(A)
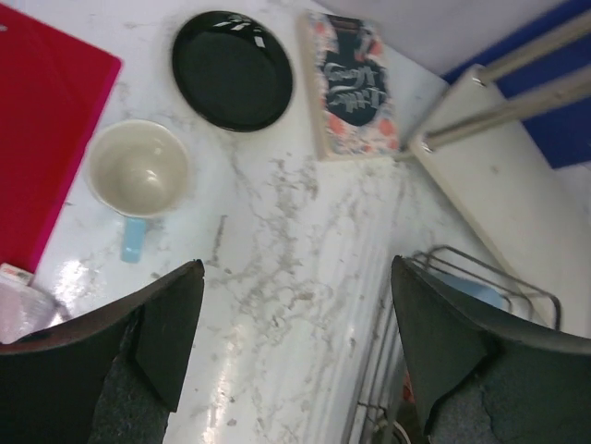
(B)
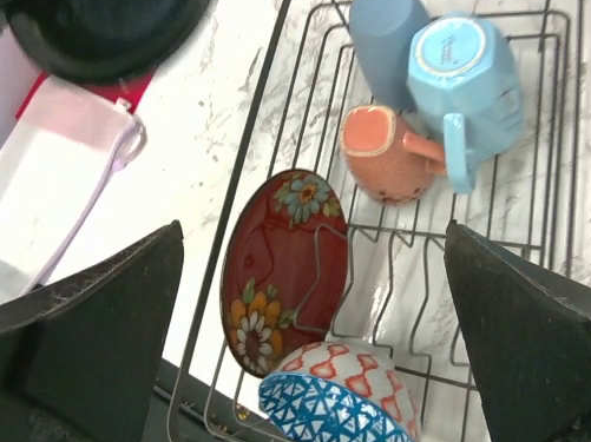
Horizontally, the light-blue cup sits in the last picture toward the right.
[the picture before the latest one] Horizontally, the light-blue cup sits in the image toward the left.
